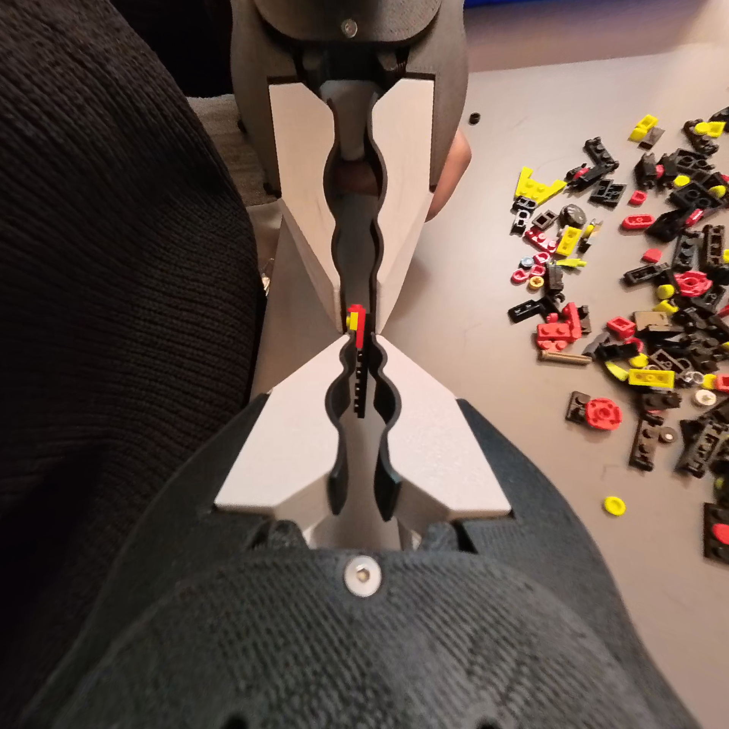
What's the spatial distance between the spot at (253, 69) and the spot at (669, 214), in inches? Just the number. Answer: 9.5
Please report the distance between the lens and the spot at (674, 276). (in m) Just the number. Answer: 0.172
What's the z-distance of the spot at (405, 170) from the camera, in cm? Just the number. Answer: 12.6
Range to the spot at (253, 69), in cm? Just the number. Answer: 11.9
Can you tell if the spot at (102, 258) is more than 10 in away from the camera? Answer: No.
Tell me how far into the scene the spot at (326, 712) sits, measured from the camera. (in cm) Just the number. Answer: 3.7
